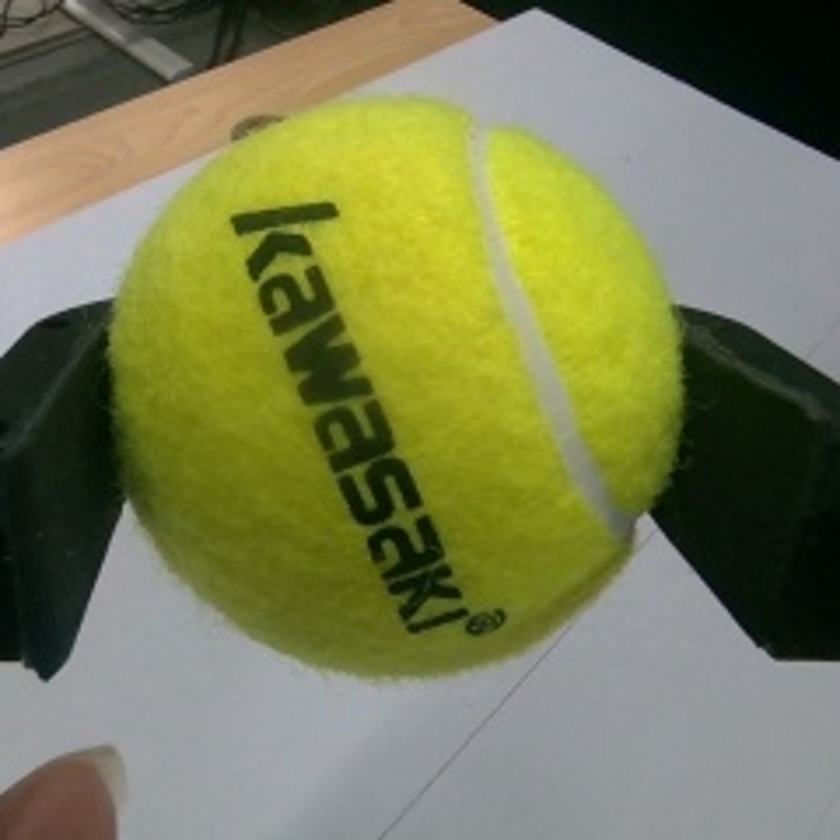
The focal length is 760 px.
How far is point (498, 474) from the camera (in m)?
0.078
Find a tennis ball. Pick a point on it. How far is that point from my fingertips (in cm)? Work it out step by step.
Where the fingertips would meet: pixel (366, 387), depth ≈ 10.8 cm
Tennis ball: pixel (397, 355), depth ≈ 7.6 cm
Ahead = object depth - fingertip depth = 7.6 - 10.8 = -3.2 cm
Right of the fingertips ≈ 0.2 cm
Down from the fingertips ≈ -0.2 cm
Distance = √(ahead² + right² + down²) = √((-3.2)² + 0.2² + (-0.2)²) = 3.2 cm
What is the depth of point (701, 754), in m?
0.245
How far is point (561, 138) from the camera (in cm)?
47.3
